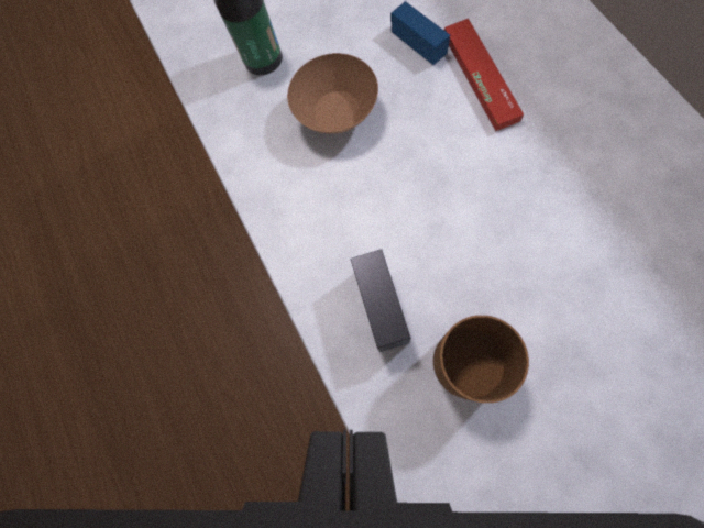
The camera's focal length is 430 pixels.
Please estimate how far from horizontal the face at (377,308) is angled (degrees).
0 deg
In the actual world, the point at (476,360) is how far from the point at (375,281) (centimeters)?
14.0cm
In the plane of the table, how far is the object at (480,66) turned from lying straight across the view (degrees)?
70 deg
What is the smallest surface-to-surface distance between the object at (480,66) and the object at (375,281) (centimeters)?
22.1cm
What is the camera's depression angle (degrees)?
73 deg
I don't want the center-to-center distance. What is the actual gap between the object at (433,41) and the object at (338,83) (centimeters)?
8.3cm
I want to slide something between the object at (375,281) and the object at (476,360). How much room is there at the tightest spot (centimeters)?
2.8cm
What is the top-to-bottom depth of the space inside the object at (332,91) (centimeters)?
4.0cm
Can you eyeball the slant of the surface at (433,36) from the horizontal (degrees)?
1 deg
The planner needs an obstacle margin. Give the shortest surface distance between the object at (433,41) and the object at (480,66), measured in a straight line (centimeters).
0.6cm
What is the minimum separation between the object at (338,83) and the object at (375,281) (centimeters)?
15.9cm
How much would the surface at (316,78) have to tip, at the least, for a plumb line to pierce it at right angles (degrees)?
56 deg
